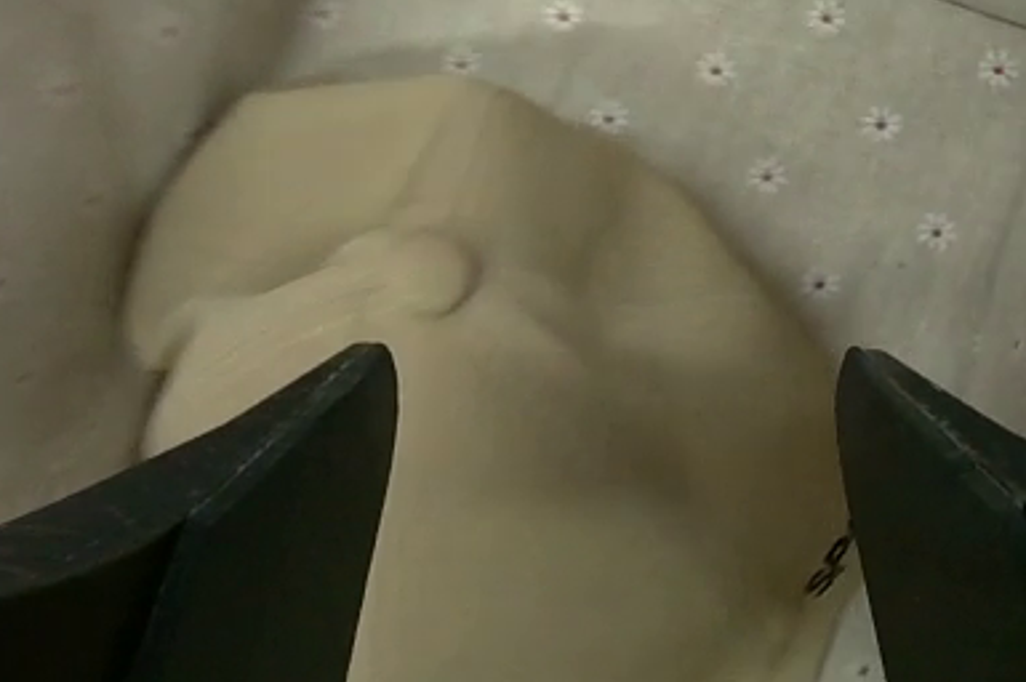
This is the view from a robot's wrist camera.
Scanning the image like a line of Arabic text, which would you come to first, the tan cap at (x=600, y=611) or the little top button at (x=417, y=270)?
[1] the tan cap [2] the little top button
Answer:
[1]
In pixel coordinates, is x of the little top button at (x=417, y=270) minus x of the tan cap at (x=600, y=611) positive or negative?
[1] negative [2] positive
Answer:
[1]
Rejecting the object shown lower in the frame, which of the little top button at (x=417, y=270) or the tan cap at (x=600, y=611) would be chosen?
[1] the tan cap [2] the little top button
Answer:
[2]
